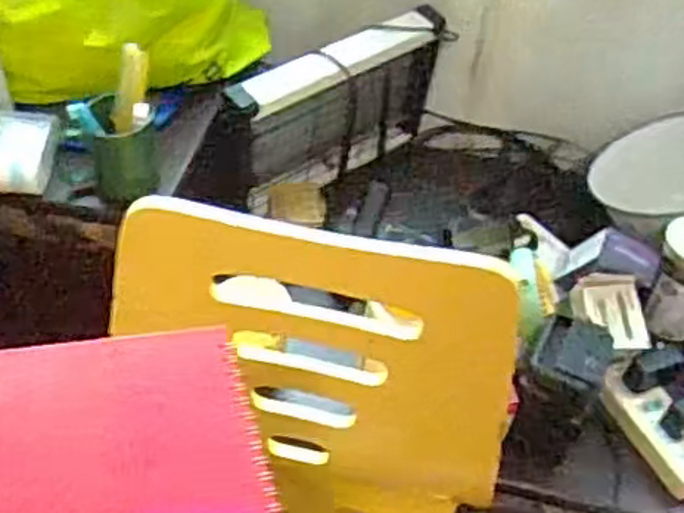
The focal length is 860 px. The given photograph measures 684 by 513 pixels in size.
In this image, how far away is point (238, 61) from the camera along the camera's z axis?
121.1cm

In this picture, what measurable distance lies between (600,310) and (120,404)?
77.3cm

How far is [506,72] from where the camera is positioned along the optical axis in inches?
54.51

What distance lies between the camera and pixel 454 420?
1024 mm

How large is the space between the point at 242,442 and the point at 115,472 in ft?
0.231

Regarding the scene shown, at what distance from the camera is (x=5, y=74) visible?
1056mm

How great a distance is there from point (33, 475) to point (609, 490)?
0.812m

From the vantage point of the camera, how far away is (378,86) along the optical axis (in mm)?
1256

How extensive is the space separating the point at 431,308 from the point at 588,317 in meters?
0.204

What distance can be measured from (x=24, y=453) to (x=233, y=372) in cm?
12.3

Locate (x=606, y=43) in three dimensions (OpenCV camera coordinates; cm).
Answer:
(39.6, -32.3, 133.8)

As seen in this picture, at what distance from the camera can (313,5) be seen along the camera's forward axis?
1.340 metres

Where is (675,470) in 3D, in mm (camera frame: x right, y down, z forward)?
(378, 245, 1026)

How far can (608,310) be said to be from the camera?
3.527 feet

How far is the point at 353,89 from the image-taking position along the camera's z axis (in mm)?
1222

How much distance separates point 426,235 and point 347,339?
0.228 m

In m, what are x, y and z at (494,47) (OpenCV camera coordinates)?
(0.234, -0.325, 1.361)

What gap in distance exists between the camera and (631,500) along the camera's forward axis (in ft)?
3.388
